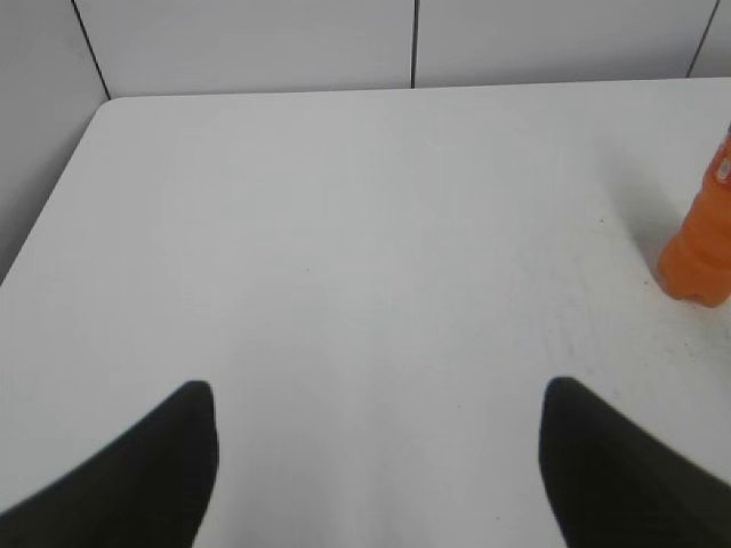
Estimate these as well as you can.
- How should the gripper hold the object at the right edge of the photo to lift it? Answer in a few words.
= Gently around its sides
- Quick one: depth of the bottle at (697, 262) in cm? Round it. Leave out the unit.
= 43
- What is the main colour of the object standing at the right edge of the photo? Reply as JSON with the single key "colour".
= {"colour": "orange"}
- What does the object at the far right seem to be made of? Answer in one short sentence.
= It seems to be made of plastic.
